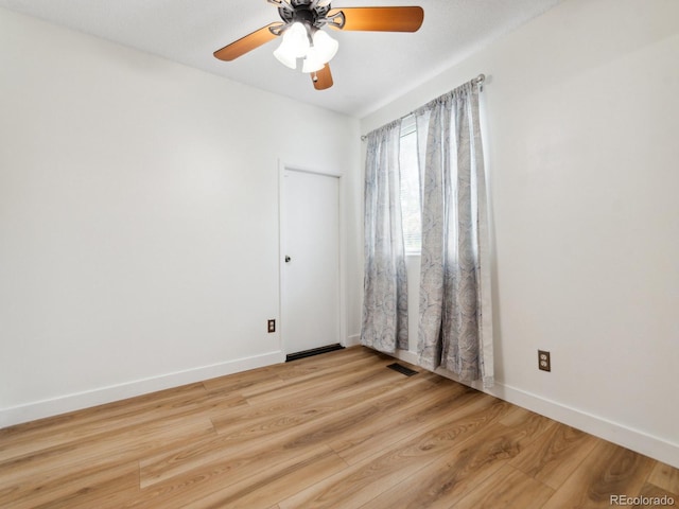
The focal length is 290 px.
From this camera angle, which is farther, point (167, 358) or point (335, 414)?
point (167, 358)

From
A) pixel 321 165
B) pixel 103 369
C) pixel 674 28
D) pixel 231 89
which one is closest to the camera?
pixel 674 28

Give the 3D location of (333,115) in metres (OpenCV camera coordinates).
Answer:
(-0.07, -1.57, 3.26)

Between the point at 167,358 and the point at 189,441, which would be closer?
the point at 189,441

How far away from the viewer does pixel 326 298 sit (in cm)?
324

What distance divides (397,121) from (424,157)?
0.55 metres

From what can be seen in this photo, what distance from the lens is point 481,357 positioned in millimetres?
2104

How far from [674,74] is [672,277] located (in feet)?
3.28

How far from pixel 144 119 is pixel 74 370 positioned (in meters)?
1.88

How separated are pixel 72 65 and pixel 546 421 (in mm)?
3928

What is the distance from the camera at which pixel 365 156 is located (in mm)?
3340

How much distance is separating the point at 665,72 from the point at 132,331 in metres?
3.59

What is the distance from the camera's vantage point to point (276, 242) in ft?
9.34

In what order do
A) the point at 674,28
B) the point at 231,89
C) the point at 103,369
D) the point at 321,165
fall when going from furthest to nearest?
the point at 321,165
the point at 231,89
the point at 103,369
the point at 674,28

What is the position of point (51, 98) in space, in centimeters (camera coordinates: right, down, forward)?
(-193, -105, 195)

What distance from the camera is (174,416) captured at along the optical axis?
1.92 metres

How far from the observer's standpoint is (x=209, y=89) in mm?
2518

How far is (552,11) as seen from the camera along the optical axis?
1841mm

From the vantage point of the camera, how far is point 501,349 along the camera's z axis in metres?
2.11

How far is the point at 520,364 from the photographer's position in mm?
2004

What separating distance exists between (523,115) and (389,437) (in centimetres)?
226

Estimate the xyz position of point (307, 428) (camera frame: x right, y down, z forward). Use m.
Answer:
(-0.20, 1.06, 1.76)

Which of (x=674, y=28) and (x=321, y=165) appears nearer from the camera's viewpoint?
(x=674, y=28)
